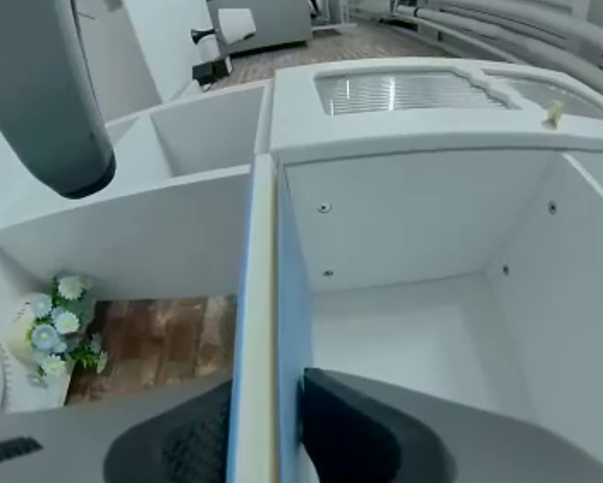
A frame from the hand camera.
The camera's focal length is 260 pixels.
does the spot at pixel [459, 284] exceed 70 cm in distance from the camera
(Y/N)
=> N
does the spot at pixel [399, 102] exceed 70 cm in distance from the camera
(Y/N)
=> N
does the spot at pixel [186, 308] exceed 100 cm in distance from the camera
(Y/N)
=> N
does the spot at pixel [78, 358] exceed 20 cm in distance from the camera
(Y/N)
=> Y
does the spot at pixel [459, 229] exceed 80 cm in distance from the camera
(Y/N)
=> N
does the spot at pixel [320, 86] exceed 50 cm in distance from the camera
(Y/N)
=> N
